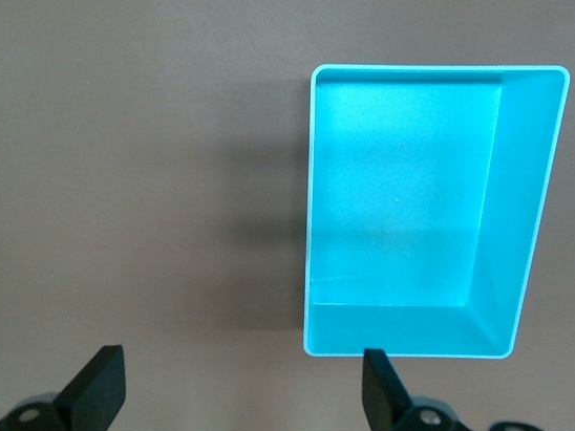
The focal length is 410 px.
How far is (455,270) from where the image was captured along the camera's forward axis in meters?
0.552

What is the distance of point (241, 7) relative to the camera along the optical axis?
45.3 centimetres

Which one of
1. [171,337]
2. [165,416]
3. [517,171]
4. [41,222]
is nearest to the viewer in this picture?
[517,171]

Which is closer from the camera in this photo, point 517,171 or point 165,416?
point 517,171

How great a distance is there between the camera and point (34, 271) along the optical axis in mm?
549

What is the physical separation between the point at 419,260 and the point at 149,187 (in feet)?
1.204

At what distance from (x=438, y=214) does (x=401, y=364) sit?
0.231 meters

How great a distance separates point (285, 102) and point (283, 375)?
0.391 m

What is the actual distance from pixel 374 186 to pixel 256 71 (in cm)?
20.1

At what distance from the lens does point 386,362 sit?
137mm

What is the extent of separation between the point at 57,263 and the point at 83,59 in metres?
0.274

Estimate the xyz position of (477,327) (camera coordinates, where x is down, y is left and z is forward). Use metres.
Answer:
(0.143, -0.242, 0.522)

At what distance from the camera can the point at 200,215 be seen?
1.728ft

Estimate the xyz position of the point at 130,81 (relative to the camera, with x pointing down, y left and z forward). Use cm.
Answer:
(-16.1, 18.8, 47.6)

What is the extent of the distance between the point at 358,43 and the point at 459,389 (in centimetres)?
51.0

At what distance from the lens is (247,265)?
0.548 meters

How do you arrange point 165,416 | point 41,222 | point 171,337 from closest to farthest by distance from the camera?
point 41,222, point 171,337, point 165,416

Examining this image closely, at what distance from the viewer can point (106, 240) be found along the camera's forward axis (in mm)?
536

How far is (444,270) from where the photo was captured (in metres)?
0.552

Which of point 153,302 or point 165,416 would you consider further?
point 165,416

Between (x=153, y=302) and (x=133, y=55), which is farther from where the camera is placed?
(x=153, y=302)

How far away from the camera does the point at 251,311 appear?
569 millimetres

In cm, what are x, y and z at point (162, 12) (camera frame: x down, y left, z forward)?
(-23.3, 14.3, 45.4)
